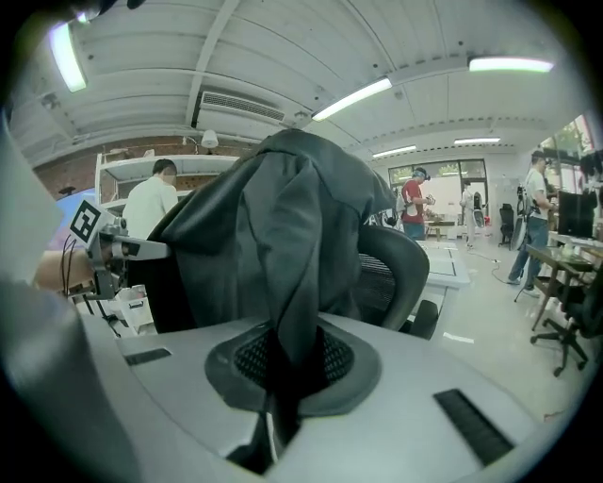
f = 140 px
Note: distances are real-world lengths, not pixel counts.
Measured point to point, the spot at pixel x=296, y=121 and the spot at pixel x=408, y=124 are 2.61 metres apart.
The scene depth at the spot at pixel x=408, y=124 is 2.29 metres.
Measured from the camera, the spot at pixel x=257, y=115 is 1.71 metres away.
